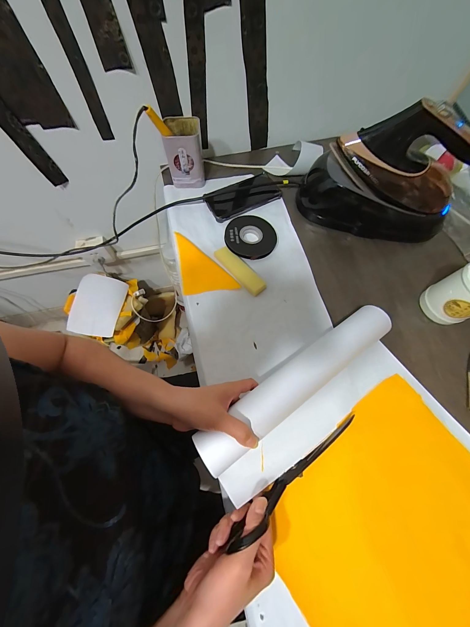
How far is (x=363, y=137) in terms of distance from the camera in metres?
0.41

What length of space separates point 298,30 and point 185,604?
2.858ft

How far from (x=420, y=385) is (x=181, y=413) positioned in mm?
395

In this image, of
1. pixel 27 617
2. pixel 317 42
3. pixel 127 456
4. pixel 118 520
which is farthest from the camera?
pixel 317 42

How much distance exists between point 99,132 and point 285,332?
1.904ft

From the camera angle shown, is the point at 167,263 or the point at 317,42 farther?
the point at 167,263

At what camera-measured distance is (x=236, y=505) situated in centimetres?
29.4

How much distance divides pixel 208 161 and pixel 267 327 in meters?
0.44

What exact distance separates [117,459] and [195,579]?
158mm

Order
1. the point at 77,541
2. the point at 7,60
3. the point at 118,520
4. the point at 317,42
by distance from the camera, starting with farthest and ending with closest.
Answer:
the point at 317,42 → the point at 7,60 → the point at 118,520 → the point at 77,541

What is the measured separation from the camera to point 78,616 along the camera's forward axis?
7.09 inches

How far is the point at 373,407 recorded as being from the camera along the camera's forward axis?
1.262ft

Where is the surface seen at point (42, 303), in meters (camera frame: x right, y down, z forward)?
(-0.771, -0.039, 0.958)

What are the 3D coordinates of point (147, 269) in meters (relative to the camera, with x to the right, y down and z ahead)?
(-0.356, -0.181, 0.975)

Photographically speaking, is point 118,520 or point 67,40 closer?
point 118,520

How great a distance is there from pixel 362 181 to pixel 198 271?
35.6cm

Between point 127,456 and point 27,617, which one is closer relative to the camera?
point 27,617

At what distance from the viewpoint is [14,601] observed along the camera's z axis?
0.476ft

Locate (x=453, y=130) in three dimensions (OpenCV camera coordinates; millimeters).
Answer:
(342, -287, 373)

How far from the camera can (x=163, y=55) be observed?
41.5 centimetres

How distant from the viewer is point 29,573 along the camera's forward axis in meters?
0.16

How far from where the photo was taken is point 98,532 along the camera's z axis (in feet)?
0.71

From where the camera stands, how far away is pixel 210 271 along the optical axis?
471mm
